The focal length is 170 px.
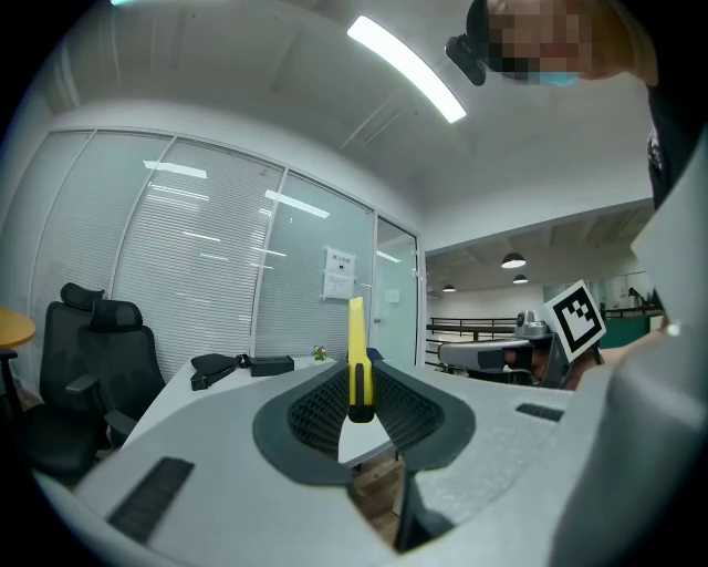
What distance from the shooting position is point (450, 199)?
2.179 metres

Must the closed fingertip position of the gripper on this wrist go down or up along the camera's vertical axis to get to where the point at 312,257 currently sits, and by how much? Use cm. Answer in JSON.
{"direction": "up", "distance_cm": 25.4}

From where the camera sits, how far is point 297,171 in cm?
131.8

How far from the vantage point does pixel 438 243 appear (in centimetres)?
228.1

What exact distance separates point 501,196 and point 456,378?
8.421ft

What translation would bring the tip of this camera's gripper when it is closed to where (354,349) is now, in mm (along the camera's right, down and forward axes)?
(-9, -3, 8)

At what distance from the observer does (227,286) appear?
3.129 feet

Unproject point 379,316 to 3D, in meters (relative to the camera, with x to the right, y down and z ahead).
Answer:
(0.270, 0.392, 1.831)

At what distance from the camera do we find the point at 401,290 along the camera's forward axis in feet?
6.960

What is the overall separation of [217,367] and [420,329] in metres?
2.255

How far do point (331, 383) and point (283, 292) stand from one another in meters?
1.236

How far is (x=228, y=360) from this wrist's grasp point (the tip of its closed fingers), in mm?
1093

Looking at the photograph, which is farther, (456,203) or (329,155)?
(456,203)

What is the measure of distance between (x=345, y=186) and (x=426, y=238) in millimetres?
1500

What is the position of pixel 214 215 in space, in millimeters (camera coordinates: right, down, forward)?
(-998, -464, 921)

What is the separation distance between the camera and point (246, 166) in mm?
1068

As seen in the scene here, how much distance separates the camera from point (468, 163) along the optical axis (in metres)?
1.925

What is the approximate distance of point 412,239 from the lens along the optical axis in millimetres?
2395

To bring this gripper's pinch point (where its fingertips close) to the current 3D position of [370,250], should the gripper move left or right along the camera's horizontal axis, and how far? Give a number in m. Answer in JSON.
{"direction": "right", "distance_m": 0.145}

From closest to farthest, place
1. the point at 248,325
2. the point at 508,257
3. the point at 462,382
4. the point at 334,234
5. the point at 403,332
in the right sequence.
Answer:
the point at 462,382 → the point at 248,325 → the point at 334,234 → the point at 403,332 → the point at 508,257

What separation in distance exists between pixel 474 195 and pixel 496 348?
261.8 cm

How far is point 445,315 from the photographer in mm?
5293

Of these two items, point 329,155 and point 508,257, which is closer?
point 329,155

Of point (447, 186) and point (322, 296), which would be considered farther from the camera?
point (447, 186)

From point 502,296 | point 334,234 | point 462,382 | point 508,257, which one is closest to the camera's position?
point 462,382

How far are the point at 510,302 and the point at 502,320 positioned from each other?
57.6cm

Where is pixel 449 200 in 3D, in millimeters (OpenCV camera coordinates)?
(1421, -1217, 2191)
